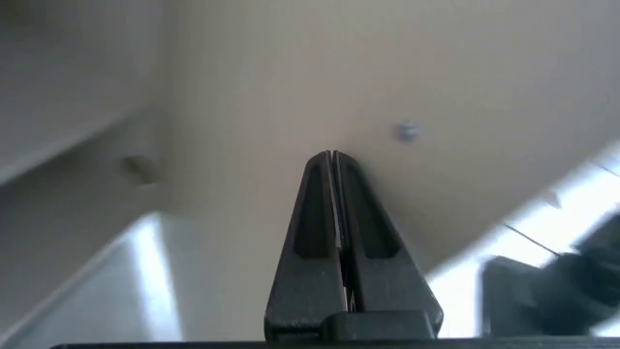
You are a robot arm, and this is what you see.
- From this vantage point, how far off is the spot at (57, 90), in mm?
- Maybe 389 mm.
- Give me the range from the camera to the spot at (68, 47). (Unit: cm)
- I'd estimate 43.1 cm.
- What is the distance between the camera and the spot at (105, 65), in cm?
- Somewhere near 43.6 cm.
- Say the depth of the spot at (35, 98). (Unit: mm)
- 369 mm, roughly.
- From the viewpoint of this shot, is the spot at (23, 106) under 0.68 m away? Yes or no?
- yes
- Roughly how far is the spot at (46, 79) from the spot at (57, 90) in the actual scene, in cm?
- 2.2 cm or so.
